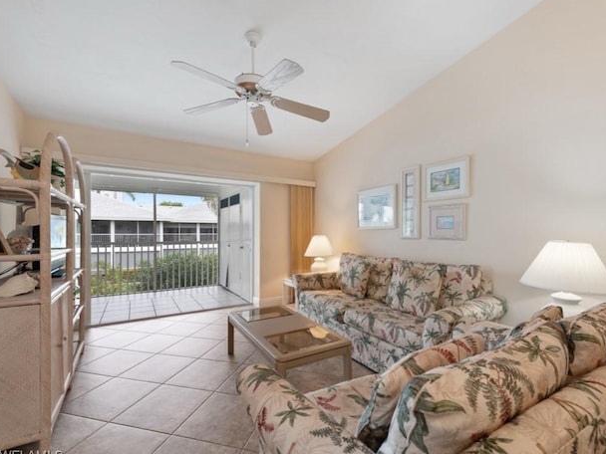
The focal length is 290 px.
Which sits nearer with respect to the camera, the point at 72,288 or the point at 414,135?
the point at 72,288

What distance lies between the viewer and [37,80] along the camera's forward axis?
8.43 feet

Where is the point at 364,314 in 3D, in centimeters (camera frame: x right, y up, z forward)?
(55, -78, 259)

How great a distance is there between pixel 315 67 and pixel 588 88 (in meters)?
2.01

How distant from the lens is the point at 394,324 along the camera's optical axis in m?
2.31

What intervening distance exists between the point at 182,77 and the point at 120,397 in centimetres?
260

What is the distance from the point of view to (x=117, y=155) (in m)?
3.47

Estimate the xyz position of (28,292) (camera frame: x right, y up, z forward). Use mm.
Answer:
(-1445, -345, 1560)

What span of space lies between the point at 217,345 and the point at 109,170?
242cm

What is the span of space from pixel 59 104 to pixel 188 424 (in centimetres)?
315

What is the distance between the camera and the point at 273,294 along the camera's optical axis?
4553mm

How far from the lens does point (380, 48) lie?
2476 millimetres

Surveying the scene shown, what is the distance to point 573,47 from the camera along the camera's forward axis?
6.76ft

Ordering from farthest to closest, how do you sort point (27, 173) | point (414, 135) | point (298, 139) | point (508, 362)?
point (298, 139)
point (414, 135)
point (27, 173)
point (508, 362)

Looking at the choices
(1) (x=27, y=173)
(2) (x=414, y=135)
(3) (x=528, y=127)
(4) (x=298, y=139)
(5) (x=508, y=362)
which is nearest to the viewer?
(5) (x=508, y=362)

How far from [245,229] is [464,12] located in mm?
3901

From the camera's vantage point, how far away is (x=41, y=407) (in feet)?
4.96

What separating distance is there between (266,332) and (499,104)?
2672 millimetres

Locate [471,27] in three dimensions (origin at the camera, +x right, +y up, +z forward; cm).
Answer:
(136, 161, 237)

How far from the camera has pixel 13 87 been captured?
262cm

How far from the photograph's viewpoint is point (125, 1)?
1.91 meters

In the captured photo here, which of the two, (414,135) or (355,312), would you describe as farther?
(414,135)

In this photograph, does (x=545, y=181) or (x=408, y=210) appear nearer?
(x=545, y=181)
